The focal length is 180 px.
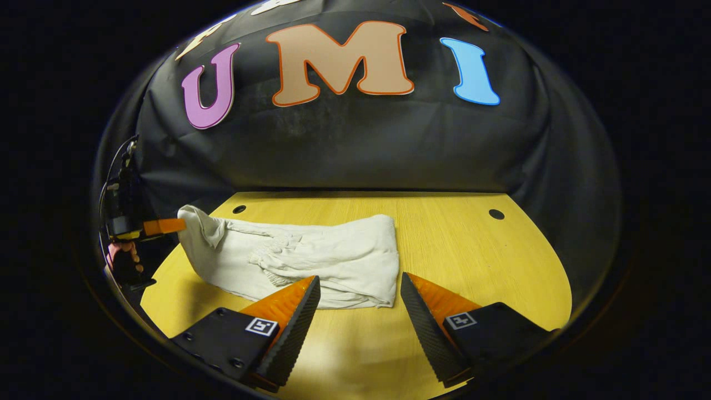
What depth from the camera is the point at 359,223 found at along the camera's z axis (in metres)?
0.371

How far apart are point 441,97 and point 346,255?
47.0cm

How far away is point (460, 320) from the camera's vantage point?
0.206ft

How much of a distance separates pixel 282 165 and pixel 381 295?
455 mm

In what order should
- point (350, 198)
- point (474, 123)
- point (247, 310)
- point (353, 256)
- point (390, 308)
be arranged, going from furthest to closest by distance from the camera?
point (350, 198)
point (474, 123)
point (353, 256)
point (390, 308)
point (247, 310)

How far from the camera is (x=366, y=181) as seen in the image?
51.3 centimetres

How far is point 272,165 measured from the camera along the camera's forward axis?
476 mm

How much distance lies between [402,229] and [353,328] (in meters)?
0.278

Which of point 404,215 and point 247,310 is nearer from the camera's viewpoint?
point 247,310

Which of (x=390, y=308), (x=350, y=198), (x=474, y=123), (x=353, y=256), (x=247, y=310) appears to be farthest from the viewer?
(x=350, y=198)

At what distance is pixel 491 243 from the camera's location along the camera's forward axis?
0.329 meters

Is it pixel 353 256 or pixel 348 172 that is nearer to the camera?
pixel 353 256

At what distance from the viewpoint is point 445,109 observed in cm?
35.1

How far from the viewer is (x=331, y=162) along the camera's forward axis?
0.474 metres

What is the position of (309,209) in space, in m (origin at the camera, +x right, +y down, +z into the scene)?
(-0.137, 0.014, 0.508)

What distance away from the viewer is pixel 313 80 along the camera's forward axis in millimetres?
310

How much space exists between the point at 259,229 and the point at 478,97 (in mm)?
718

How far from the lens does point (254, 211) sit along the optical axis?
0.497 metres

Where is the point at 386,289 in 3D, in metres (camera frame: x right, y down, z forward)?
(0.049, 0.158, 0.258)

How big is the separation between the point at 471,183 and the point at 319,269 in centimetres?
52.4

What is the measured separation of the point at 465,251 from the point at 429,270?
10.6 centimetres

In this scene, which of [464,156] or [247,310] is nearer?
[247,310]

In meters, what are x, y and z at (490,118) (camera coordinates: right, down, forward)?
(0.380, -0.278, 0.337)
